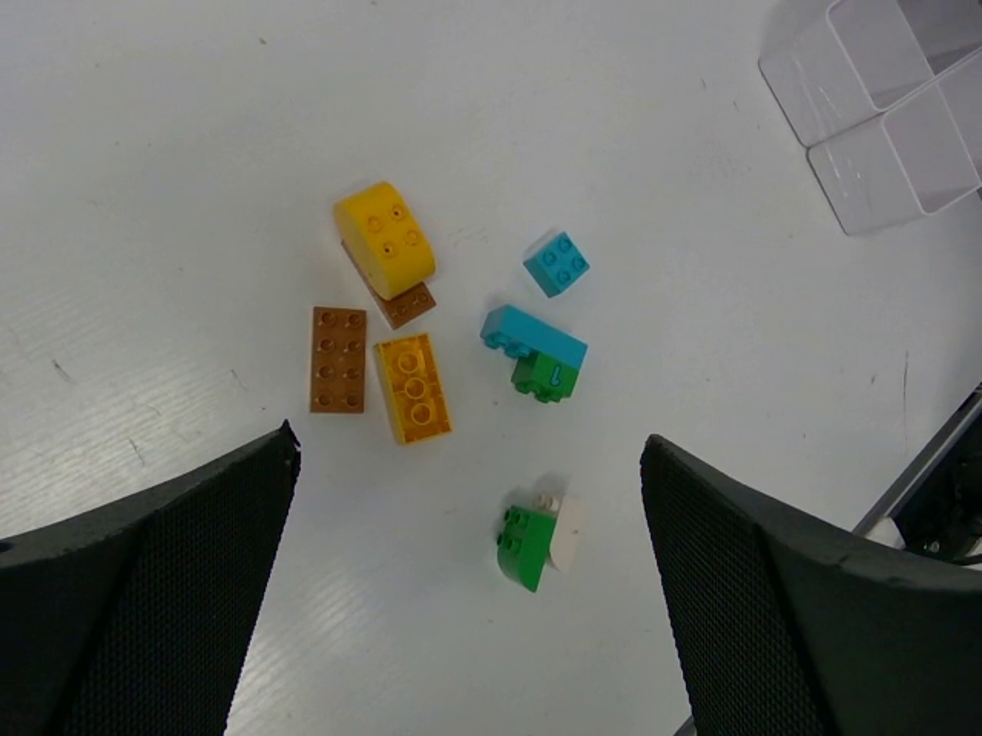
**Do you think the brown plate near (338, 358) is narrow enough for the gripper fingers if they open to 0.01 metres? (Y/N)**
N

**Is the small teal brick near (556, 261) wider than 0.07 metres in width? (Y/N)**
N

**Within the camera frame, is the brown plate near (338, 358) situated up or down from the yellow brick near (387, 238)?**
down

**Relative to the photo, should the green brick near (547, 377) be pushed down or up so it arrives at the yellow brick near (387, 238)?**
up

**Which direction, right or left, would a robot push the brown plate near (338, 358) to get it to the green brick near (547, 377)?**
right

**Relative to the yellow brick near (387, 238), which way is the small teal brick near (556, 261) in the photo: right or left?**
right

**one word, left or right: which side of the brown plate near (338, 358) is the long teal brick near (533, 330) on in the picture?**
right

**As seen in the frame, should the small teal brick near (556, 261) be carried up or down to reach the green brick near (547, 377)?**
down

